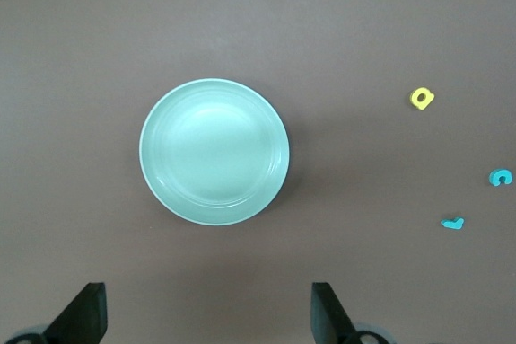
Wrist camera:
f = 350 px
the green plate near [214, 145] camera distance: 47.7 centimeters
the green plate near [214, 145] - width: 19.8 centimeters
